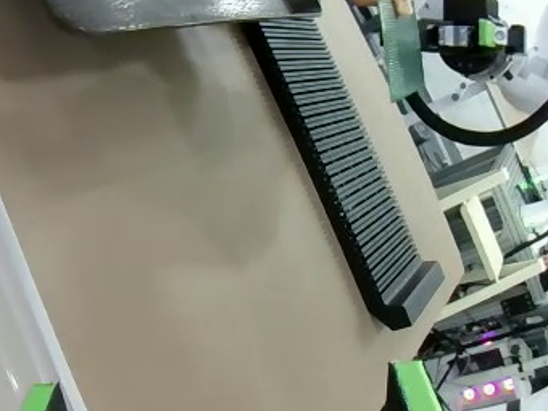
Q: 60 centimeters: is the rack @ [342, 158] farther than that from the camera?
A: Yes
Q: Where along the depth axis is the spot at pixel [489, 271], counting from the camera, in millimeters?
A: Somewhere near 2082 millimeters.
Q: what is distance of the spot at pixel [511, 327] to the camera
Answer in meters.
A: About 2.607 meters from the camera.
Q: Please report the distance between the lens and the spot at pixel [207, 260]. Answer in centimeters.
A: It's 51.4 centimeters away.
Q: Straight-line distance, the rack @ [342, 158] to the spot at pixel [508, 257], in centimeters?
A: About 187.4 centimeters apart.
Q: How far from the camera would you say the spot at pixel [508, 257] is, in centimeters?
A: It's about 237.2 centimeters away.
